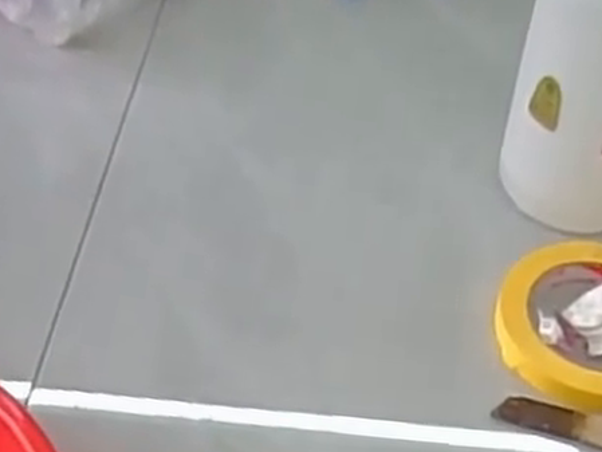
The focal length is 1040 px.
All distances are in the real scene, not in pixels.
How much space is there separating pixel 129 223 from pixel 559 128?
248 millimetres

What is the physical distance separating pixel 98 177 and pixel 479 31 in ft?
0.965

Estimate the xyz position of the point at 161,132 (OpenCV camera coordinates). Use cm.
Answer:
(-8.6, -5.7, 66.5)

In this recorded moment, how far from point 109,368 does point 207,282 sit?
7.8 cm

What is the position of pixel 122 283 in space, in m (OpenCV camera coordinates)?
(-0.097, 0.032, 0.577)

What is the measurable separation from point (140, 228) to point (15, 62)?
17.6 centimetres

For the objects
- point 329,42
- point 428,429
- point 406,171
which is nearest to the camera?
point 428,429

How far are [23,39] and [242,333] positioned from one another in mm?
285

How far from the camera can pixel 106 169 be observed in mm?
638

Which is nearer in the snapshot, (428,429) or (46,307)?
(428,429)

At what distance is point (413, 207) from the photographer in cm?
62.5

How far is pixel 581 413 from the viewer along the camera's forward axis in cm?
51.3

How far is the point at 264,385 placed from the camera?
20.83 inches

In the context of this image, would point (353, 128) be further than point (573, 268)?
Yes

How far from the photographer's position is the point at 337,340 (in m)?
0.555

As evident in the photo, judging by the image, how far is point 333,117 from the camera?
27.02 inches

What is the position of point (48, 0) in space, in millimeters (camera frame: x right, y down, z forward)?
(-160, -142, 696)

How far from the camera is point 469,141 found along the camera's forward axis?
2.180 feet

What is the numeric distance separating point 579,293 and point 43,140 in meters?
0.336

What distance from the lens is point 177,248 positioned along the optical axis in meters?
0.597

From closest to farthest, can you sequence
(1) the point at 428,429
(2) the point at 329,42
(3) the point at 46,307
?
1. (1) the point at 428,429
2. (3) the point at 46,307
3. (2) the point at 329,42

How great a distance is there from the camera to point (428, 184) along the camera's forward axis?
2.095 ft
